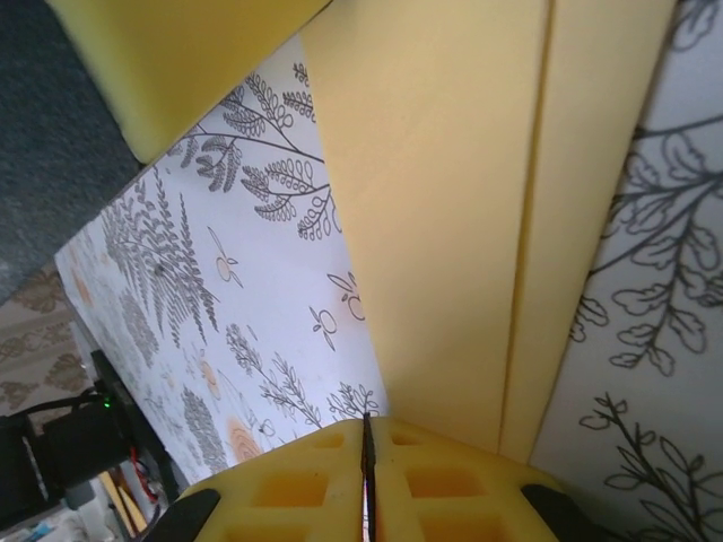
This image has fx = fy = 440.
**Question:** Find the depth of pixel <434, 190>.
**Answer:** Approx. 65mm.

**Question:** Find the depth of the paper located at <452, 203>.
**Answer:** Approx. 63mm.

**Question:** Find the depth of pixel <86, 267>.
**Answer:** Approx. 359mm.

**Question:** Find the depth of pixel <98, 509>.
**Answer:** Approx. 1174mm.

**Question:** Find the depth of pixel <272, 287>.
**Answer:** Approx. 114mm.

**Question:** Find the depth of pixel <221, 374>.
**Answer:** Approx. 170mm.

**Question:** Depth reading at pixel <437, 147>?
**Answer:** Approx. 62mm.

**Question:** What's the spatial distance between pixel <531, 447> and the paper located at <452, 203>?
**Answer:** Approx. 39mm.

